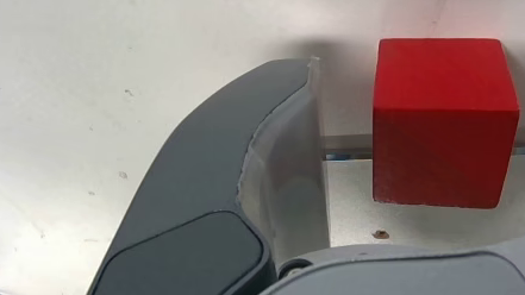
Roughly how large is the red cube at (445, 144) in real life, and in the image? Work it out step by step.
Real size ≈ 5.2 cm
Edge pixels: (445, 39), (445, 205)
Apparent size = 205 - 39 = 166 px
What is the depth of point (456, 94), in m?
0.128
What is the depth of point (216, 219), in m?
0.075
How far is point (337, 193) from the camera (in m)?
0.210
